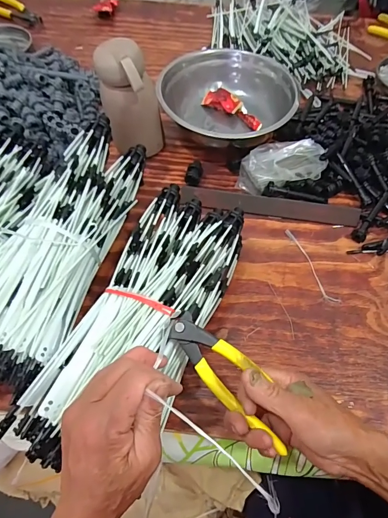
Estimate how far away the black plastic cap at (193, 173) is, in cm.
53.4
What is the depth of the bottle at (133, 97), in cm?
49.9
